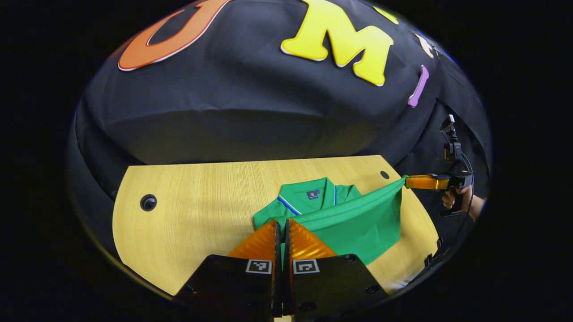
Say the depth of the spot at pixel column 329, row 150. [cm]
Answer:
About 47.4 centimeters.
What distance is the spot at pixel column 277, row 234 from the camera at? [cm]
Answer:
About 11.0 centimeters.
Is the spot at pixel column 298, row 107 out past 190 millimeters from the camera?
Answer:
Yep.
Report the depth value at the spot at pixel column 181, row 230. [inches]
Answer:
About 8.0 inches.
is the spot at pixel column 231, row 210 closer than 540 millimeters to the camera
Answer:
Yep.
